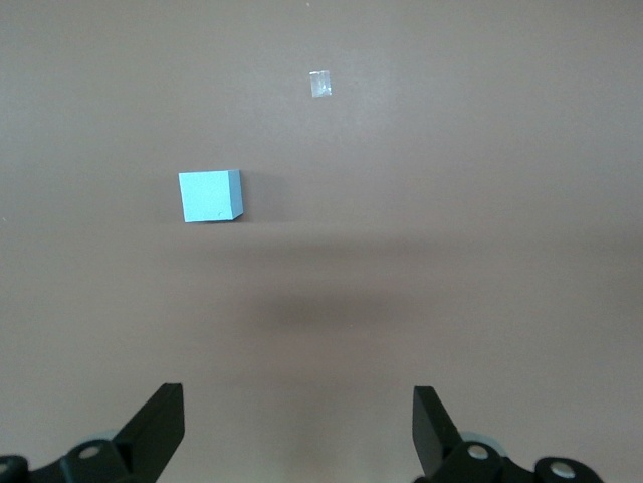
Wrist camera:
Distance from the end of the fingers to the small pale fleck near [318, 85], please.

0.419 meters.

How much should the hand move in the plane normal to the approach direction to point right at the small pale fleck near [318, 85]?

Right by 0.003 meters and up by 0.235 meters.

